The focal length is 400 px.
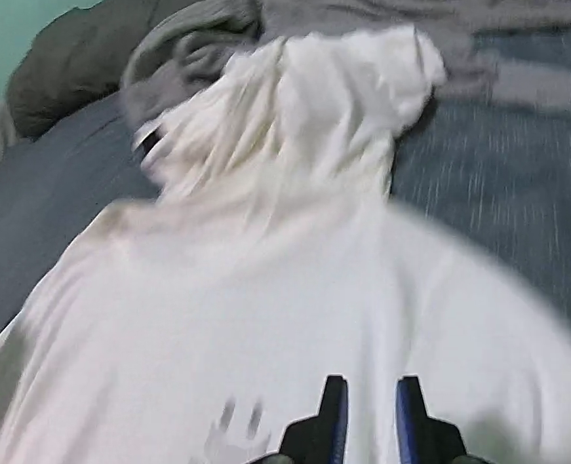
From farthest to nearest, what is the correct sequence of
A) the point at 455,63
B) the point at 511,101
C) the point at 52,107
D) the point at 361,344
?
the point at 52,107, the point at 455,63, the point at 511,101, the point at 361,344

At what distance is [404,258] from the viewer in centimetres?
23.3

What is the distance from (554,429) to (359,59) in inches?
12.18

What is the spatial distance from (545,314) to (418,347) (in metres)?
0.070

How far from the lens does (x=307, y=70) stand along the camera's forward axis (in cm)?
31.0

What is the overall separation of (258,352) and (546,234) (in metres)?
0.189

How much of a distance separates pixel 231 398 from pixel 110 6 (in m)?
0.956

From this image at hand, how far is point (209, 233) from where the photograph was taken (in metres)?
0.316

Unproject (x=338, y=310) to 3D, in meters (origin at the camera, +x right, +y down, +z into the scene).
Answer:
(0.030, 0.045, 0.227)

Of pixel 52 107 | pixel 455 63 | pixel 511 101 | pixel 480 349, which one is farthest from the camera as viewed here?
pixel 52 107

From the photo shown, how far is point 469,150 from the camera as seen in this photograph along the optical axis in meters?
0.284

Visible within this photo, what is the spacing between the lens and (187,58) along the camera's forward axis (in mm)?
418

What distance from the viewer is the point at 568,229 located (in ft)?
0.673

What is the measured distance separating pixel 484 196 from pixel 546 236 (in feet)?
0.178

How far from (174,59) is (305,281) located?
12.47 inches

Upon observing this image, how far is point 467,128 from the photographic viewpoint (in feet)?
0.989

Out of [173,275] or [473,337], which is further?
[173,275]

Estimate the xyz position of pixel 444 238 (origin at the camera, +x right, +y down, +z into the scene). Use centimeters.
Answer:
(9.5, 0.3, 23.0)

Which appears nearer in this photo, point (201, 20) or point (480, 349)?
point (480, 349)

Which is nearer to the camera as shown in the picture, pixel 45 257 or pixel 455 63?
pixel 455 63

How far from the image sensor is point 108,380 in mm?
269

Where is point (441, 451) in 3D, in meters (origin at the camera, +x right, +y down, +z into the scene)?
(0.033, 0.048, 0.074)

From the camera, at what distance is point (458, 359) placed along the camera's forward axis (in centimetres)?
17.6
